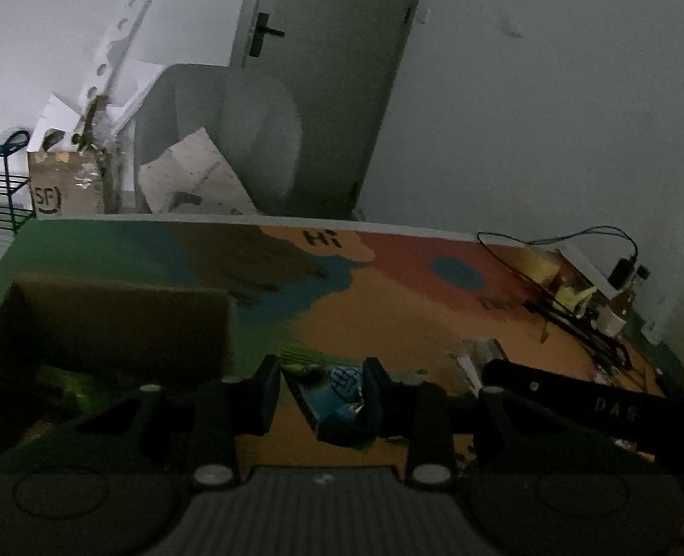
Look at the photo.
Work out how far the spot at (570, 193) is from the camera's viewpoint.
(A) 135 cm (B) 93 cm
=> (B) 93 cm
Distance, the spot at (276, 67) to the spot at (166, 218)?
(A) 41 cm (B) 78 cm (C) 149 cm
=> (C) 149 cm
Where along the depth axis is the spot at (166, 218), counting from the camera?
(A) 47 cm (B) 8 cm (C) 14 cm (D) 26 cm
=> (A) 47 cm
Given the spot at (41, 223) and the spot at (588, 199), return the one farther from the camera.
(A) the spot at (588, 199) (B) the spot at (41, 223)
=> (A) the spot at (588, 199)
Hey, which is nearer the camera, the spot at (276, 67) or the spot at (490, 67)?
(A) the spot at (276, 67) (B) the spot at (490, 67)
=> (B) the spot at (490, 67)
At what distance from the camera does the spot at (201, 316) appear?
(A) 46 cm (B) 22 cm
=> (B) 22 cm
